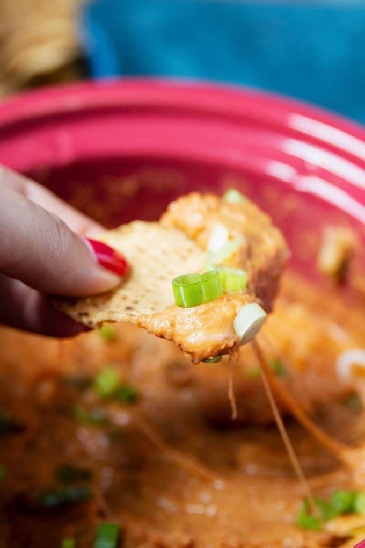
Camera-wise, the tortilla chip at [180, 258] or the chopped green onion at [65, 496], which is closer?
the tortilla chip

